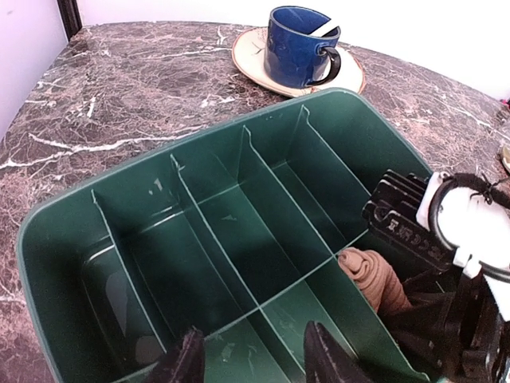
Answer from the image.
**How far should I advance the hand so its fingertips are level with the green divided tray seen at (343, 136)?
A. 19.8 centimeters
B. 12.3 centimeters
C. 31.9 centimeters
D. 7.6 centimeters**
A

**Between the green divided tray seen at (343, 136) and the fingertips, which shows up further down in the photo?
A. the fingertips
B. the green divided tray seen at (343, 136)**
A

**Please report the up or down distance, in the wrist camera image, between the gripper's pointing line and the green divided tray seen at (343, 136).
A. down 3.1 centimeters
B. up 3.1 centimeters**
B

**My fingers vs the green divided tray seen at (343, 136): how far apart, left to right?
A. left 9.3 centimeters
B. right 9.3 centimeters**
B

